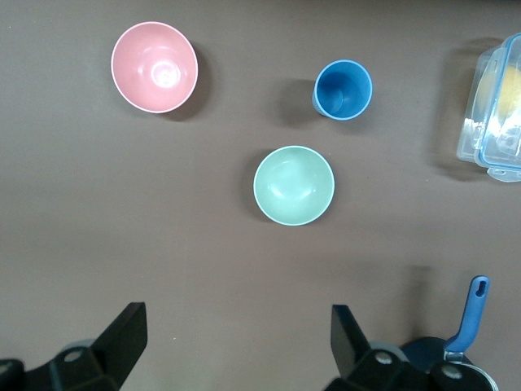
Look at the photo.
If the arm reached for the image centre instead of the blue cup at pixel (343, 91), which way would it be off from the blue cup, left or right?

left

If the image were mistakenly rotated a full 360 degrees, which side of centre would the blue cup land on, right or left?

right

